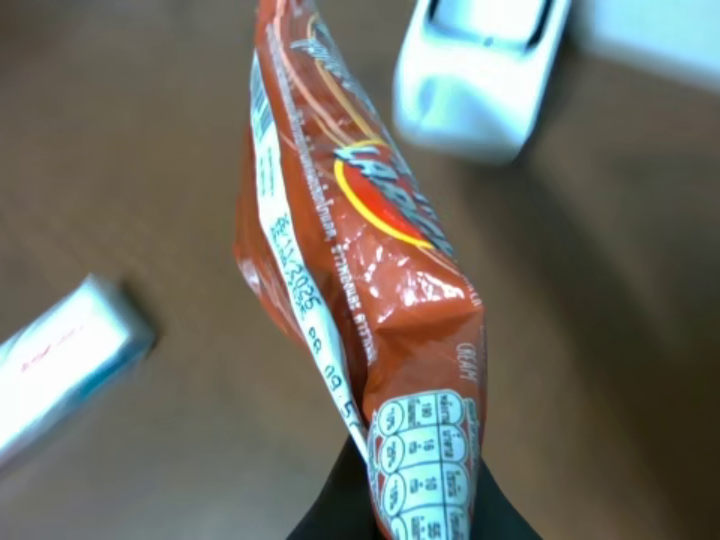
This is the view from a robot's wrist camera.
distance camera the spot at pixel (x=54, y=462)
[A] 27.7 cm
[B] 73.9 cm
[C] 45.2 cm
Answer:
[A]
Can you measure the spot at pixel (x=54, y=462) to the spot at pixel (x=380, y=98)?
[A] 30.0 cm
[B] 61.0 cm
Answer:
[A]
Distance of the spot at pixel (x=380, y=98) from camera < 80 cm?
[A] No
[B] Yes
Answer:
[B]
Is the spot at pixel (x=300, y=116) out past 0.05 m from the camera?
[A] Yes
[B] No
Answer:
[A]
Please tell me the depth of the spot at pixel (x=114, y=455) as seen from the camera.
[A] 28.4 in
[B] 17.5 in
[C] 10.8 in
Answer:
[C]
